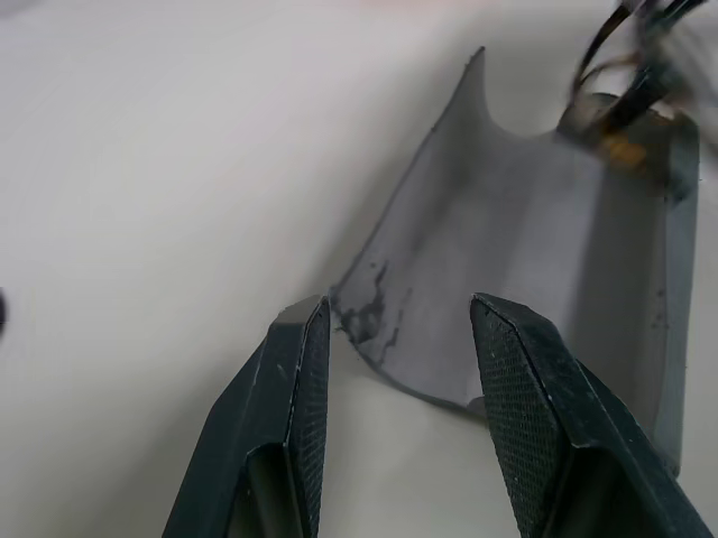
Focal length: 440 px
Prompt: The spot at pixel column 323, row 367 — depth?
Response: 3.6 inches

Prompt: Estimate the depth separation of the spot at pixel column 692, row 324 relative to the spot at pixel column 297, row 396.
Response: 3.5 inches

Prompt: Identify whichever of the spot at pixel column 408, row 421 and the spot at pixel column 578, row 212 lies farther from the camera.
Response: The spot at pixel column 578, row 212

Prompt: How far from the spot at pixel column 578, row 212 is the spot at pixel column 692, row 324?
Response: 2.6 inches

